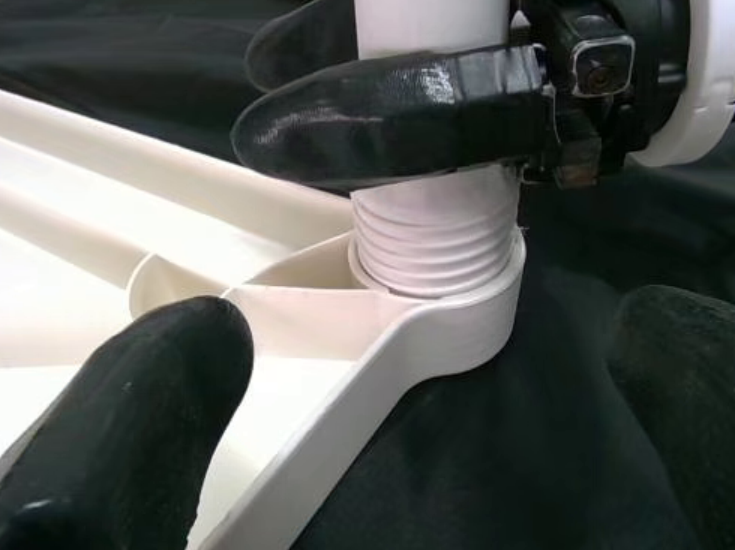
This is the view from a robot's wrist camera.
**Does the threaded collar near column 434, row 242 sit beyond the 77mm mark from the camera? Reply YES or NO.**
YES.

**Does point column 513, row 475 sit beyond the 400mm mark from the camera? Reply YES or NO.**
NO.

**Does point column 363, row 30 sit beyond the 81mm mark from the camera? Reply YES or NO.**
YES.

**Does point column 623, row 2 sit beyond the 300mm mark from the camera? Reply YES or NO.**
NO.

**Does point column 732, row 493 sit beyond the 40mm mark from the camera? Reply YES or NO.**
YES.

**Does point column 570, row 66 sit beyond the 60mm mark from the camera? Reply YES or NO.**
YES.

